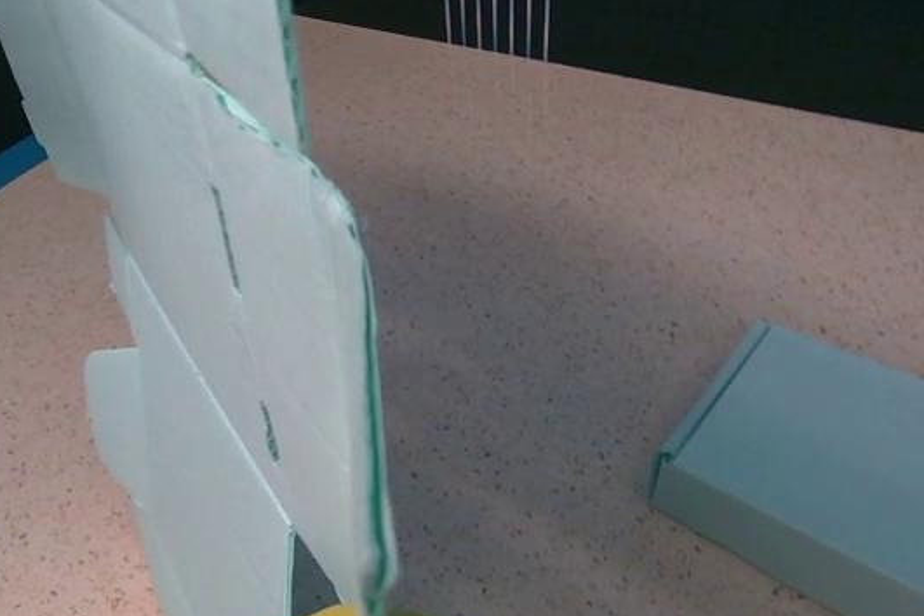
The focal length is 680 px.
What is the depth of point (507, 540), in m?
0.334
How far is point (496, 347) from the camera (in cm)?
41.6
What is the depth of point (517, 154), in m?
0.542
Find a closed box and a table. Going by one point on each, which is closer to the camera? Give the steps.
Closed box: pixel (811, 472), depth ≈ 28.5 cm
Table: pixel (559, 228), depth ≈ 47.5 cm
Comparison: 28.5 < 47.5
Closer: closed box
